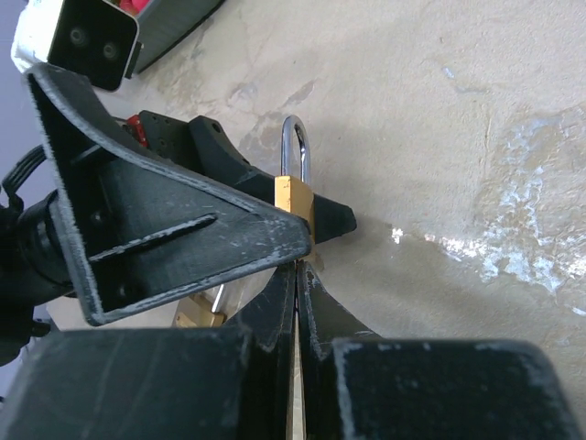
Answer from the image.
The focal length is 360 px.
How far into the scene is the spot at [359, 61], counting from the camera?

24.2cm

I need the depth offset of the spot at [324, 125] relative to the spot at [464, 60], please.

6.3cm

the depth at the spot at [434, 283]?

17.3cm

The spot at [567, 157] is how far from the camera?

14.6cm

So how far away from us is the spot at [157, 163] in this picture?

12.8cm

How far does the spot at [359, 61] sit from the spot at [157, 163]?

17.0cm

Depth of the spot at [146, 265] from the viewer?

13.7cm

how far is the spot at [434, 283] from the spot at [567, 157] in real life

7.7cm

